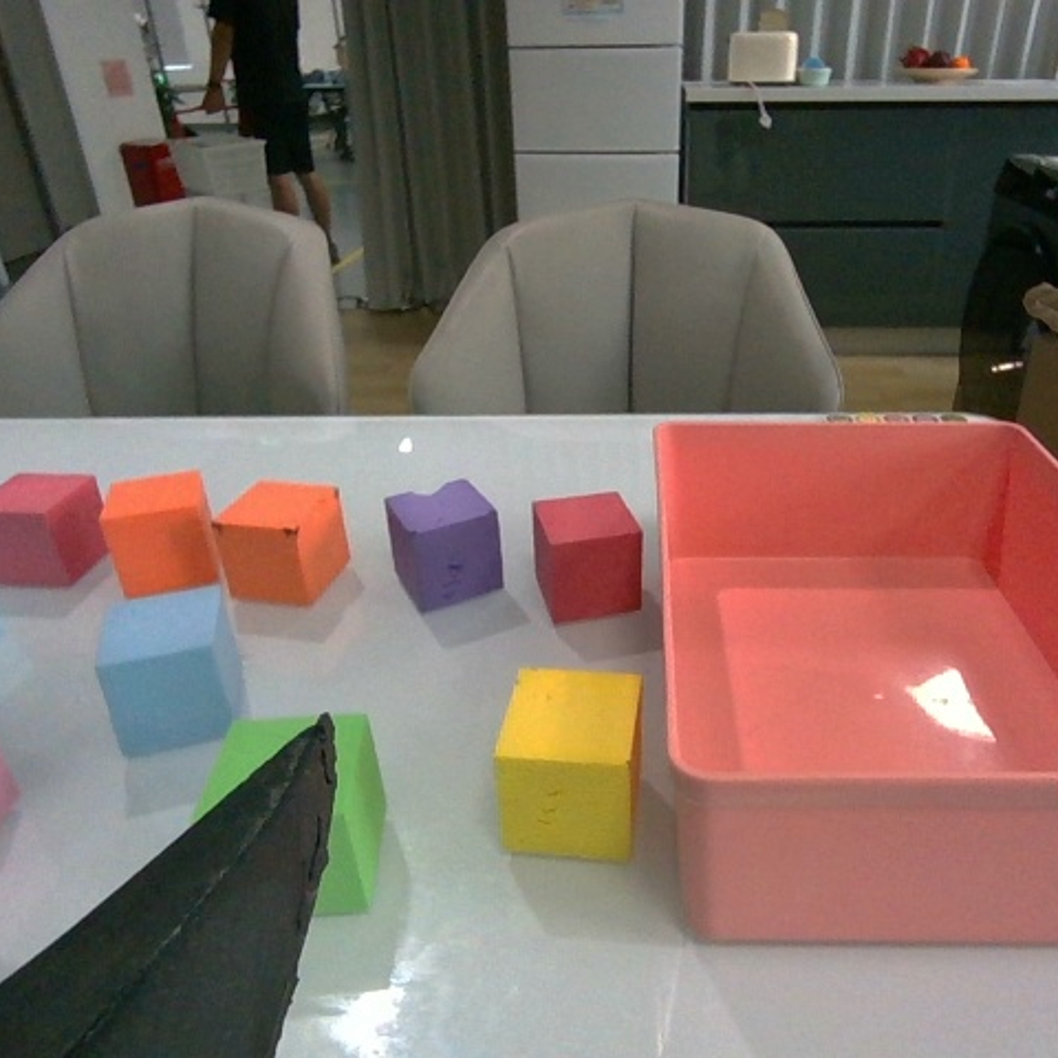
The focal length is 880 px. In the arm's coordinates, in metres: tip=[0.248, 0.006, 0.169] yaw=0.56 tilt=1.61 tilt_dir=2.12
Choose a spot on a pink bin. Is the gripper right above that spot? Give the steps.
Pink bin: at (878, 860)
Spot straight below the gripper: below the image
Error right in the image ≈ 0.094 m
Error up in the image ≈ 0.155 m
Image right, in the arm's axes = (cos(yaw), sin(yaw)) = (cos(0.56), sin(0.56)) = (0.847, 0.531)
Image up, in the arm's axes = (-sin(yaw), cos(yaw)) = (-0.531, 0.847)
Move = error right × image right + error up × image up = 0.094 × (0.847, 0.531) + 0.155 × (-0.531, 0.847) = (-0.003, 0.181) m
Goal = tip + move = (0.248, 0.006) + (-0.003, 0.181) = (0.245, 0.187) m
Length of the move = √((-0.003)² + 0.181²) = 0.181 m
Lined up (within 0.02 m)? 0.181 ≥ 0.02, so no
